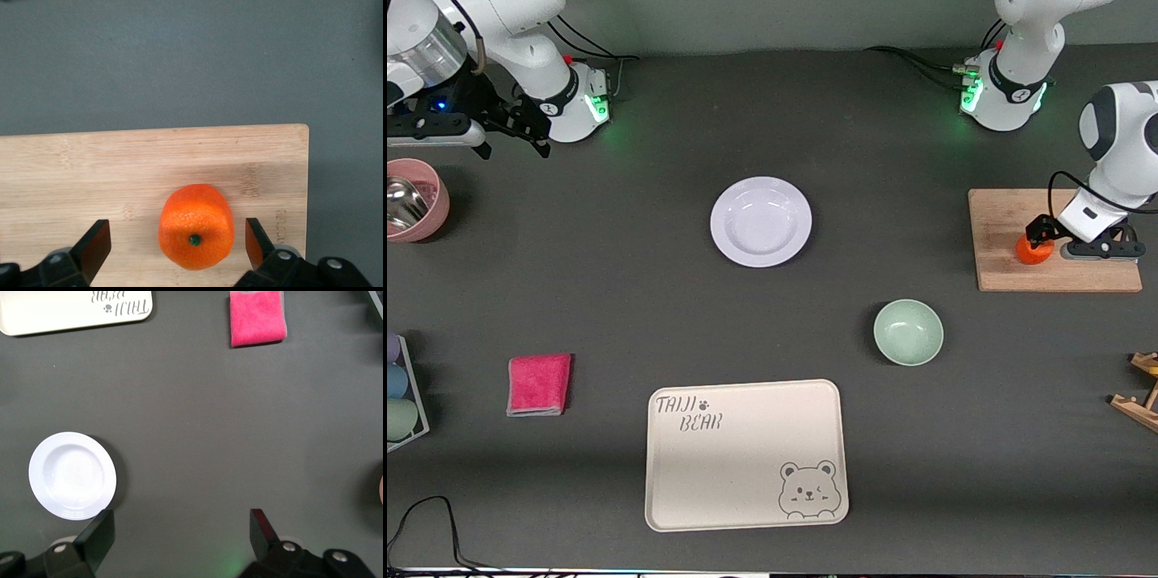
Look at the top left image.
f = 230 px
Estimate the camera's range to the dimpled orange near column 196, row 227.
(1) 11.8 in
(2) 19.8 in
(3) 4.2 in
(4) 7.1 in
(4) 7.1 in
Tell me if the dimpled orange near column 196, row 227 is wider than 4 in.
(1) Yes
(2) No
(2) No
